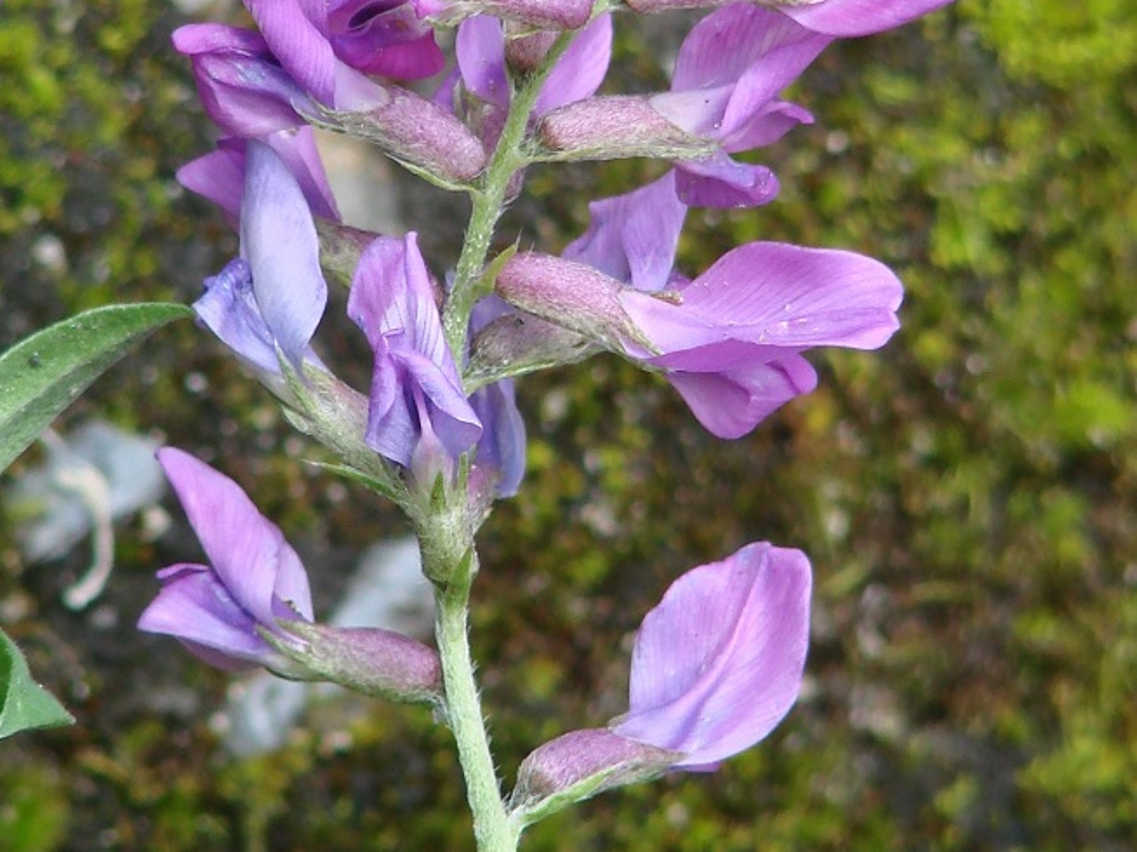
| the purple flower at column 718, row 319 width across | 0.01 m |
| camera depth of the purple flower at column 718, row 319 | 0.12 m |
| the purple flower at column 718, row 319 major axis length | 0.02 m |
